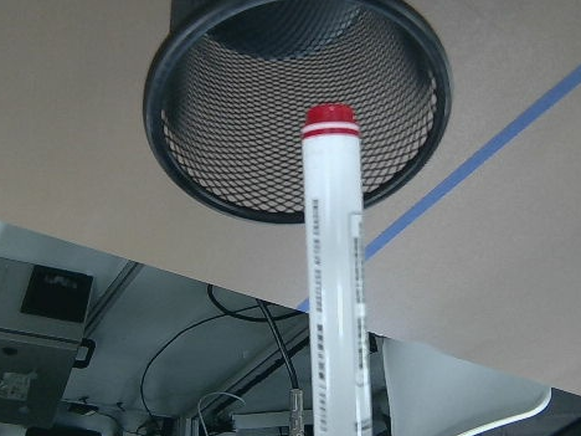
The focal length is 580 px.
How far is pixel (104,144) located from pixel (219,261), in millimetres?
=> 114
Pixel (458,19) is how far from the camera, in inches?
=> 10
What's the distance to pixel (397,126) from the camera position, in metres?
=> 0.20
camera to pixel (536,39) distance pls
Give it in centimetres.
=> 27
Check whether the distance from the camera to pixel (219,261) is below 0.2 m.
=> No
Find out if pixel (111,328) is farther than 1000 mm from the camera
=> Yes
